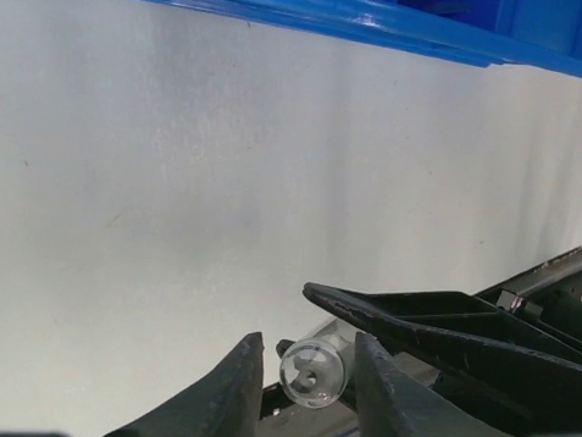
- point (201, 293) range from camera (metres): 0.277
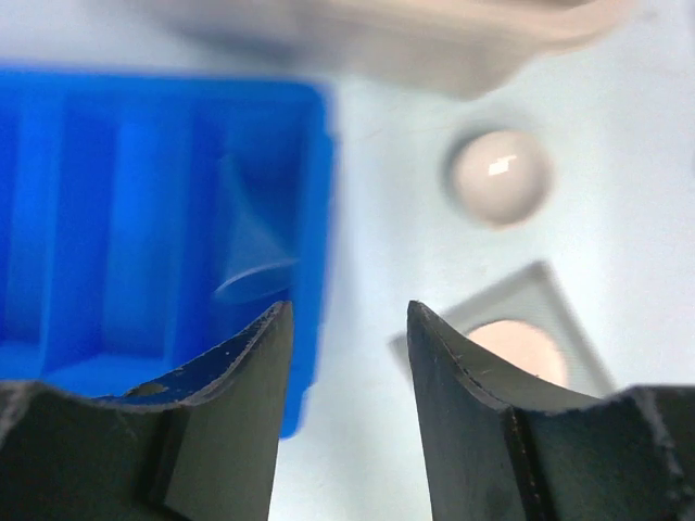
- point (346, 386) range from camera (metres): 0.316
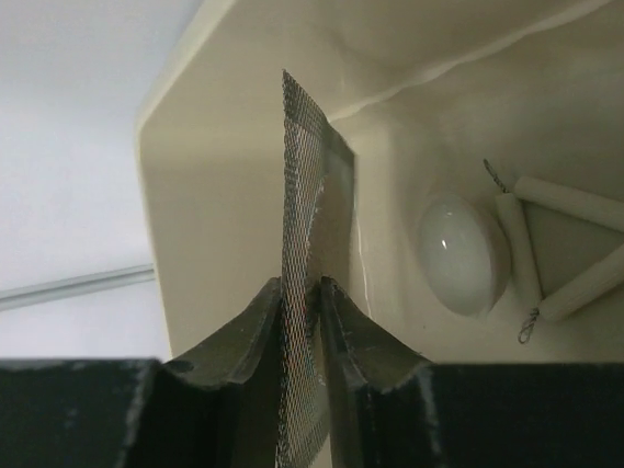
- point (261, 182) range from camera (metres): 0.285
